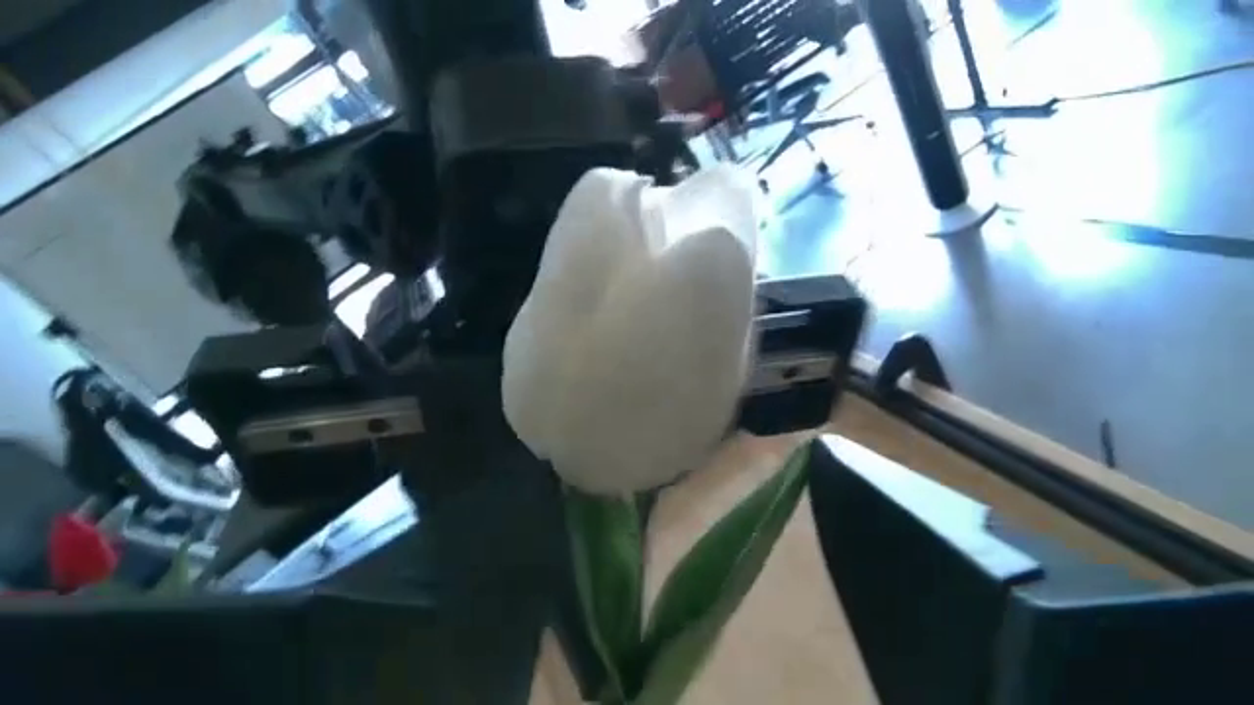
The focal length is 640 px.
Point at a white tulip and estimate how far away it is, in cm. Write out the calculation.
Position in the image: (629, 345)
Endpoints: (623, 491), (633, 172)
Apparent span = √((633 − 623)² + (491 − 172)²) = 319 px
Real span ≈ 5.3 cm
Depth = focal length × real span ÷ apparent span = 640 × 5.3 ÷ 319 = 10.6 cm
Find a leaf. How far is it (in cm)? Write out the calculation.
Position in the image: (602, 521)
Endpoints: (580, 596), (642, 587)
Apparent span = √((642 − 580)² + (596 − 587)²) = 63 px
Real span ≈ 1.2 cm
Depth = focal length × real span ÷ apparent span = 640 × 1.2 ÷ 63 = 12.2 cm
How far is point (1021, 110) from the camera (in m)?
2.773
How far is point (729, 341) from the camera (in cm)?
9.9
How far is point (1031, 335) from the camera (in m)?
1.746
